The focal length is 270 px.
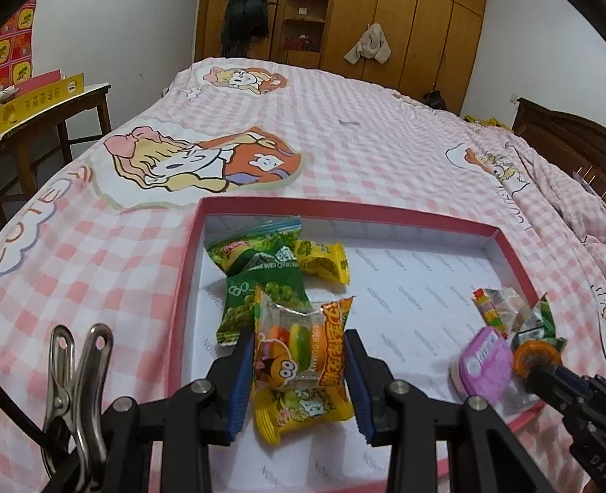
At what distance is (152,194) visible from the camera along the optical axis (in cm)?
23.3

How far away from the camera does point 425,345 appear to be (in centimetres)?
15.5

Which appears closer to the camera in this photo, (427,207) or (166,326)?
(166,326)

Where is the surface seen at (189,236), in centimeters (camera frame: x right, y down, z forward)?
(-6.4, -0.6, 14.1)

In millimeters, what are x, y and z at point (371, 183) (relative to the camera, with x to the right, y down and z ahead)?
(87, -80, 324)

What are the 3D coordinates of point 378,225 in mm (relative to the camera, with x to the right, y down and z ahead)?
(60, -17, 205)

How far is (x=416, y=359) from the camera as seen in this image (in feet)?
0.484

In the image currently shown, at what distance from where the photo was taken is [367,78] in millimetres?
2222

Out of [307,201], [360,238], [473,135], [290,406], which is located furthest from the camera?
[473,135]

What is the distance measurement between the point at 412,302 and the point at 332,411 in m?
0.102

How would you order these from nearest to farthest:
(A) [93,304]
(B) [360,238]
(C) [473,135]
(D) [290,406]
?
(D) [290,406]
(A) [93,304]
(B) [360,238]
(C) [473,135]

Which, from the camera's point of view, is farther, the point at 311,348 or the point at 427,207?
the point at 427,207

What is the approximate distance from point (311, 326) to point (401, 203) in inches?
9.22

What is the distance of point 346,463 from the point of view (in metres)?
0.101

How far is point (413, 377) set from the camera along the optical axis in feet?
0.457

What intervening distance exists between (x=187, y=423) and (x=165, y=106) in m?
0.580

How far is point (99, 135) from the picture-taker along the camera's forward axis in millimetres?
943

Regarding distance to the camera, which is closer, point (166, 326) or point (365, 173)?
point (166, 326)

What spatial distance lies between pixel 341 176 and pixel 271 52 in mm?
3014

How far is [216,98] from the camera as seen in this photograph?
592mm

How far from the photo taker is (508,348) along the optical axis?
5.59 inches

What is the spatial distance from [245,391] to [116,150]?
330mm

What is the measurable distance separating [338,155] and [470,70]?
9.838 feet
